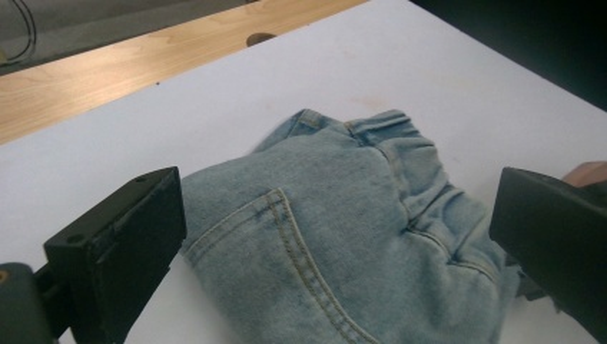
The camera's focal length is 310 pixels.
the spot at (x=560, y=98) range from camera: 38.2 cm
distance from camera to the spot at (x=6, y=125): 24.9 cm
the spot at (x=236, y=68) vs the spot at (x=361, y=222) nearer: the spot at (x=361, y=222)
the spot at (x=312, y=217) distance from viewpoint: 15.5 cm
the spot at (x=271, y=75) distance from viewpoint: 31.3 cm
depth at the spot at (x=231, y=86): 29.2 cm
